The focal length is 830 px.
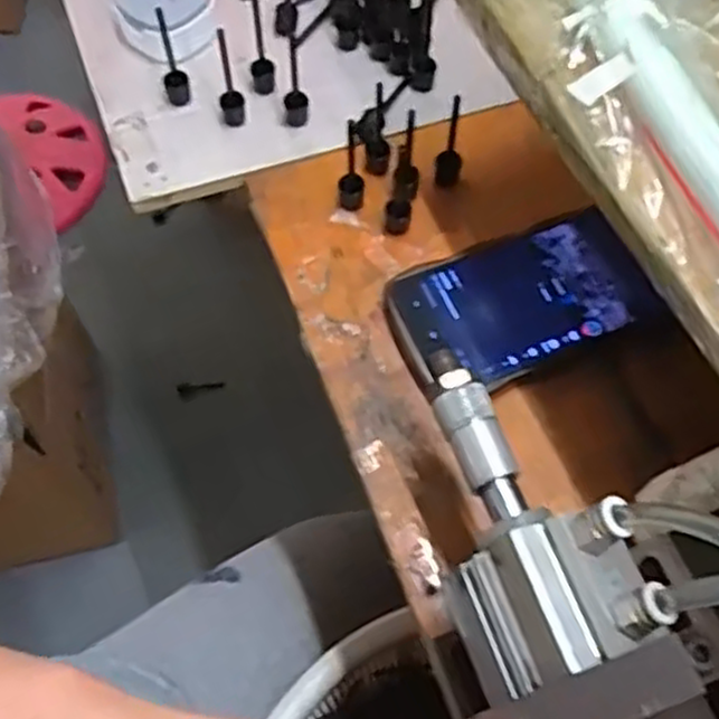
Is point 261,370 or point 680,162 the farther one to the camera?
point 261,370

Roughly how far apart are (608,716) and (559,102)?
23.0 cm

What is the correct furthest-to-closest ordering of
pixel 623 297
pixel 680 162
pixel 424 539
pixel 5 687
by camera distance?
pixel 623 297, pixel 424 539, pixel 680 162, pixel 5 687

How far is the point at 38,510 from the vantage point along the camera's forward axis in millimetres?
1093

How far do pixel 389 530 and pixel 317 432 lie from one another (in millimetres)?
759

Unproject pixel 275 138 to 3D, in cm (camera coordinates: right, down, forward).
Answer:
(-4.9, -13.1, 49.8)

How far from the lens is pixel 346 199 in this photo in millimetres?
463

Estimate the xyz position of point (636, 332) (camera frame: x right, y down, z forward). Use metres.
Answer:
(0.140, -0.013, 0.412)

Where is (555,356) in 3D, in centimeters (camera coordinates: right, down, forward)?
(9.9, -0.2, 41.5)

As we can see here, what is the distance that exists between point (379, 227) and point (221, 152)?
107mm

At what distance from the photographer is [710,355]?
11.23 inches

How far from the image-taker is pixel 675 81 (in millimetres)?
314

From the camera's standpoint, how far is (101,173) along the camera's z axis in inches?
53.84

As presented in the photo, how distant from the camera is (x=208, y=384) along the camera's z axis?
1196mm

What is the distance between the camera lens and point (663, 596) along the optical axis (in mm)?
267

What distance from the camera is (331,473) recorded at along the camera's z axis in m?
1.110

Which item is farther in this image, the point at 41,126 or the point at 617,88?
the point at 41,126

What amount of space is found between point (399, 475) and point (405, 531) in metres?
0.028

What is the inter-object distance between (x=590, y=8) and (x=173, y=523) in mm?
926

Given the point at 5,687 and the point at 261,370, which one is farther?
the point at 261,370

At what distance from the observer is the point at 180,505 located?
1126 mm

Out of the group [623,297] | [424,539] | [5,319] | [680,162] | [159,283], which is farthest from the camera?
[159,283]

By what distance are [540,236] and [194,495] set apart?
79.4 cm
